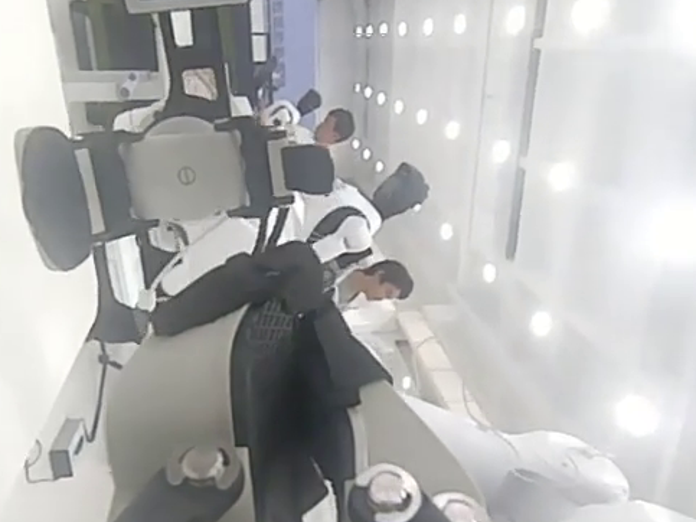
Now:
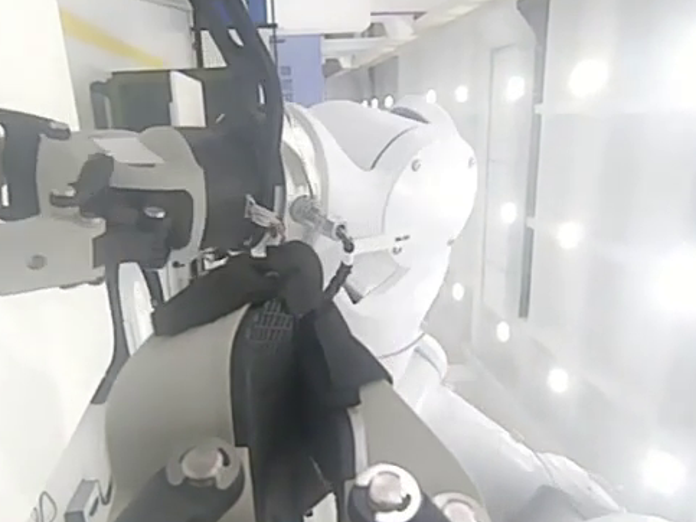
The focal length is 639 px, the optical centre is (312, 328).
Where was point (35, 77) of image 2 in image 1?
[8, 10]
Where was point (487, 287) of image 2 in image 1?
[475, 228]
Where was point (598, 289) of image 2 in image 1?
[587, 235]
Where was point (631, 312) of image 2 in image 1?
[618, 259]
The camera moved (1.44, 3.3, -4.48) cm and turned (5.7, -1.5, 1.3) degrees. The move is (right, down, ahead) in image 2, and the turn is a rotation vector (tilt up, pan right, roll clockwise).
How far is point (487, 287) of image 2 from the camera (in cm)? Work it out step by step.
Same point in image 1: (475, 228)
Lens distortion: small
Without the rotation = (475, 228) rotated by (-5.7, 1.5, -1.3) degrees = (489, 288)
Disparity in x = 489 - 487 = 2 px, too small to triangulate
Depth ~ 675.4 cm
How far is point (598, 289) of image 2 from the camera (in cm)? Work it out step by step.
Same point in image 1: (587, 235)
Lens distortion: small
Without the rotation = (587, 235) rotated by (-5.7, 1.5, -1.3) degrees = (603, 292)
Disparity in x = 603 - 598 = 5 px, too small to triangulate
Depth ~ 558.3 cm
